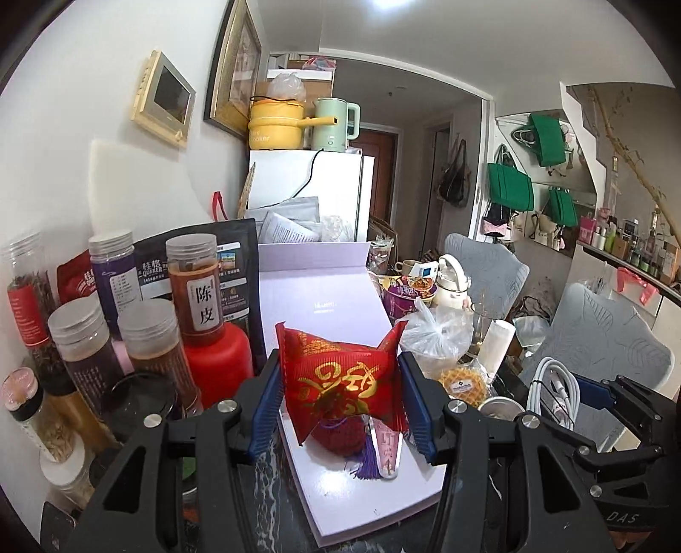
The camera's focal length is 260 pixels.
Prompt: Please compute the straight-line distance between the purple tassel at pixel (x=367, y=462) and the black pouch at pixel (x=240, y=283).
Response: around 31.1 cm

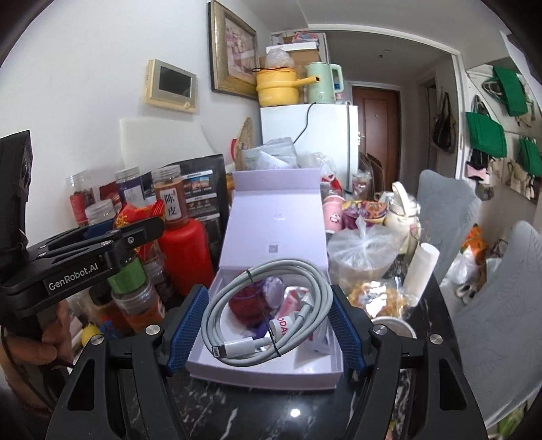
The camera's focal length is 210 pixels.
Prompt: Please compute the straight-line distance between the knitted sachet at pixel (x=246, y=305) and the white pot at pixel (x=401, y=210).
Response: around 43.1 cm

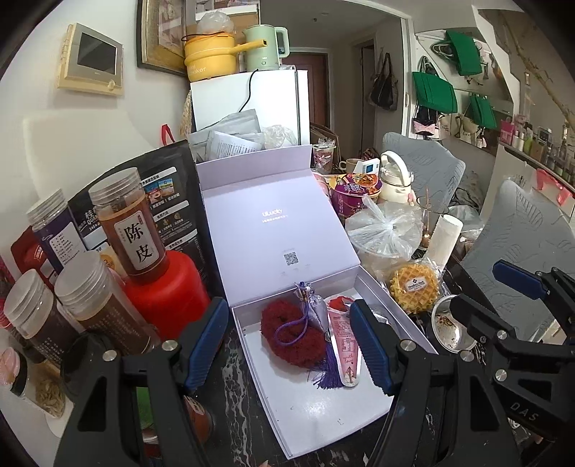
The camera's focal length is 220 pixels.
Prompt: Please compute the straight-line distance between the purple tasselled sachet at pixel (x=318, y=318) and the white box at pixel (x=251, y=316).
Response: around 10.4 cm

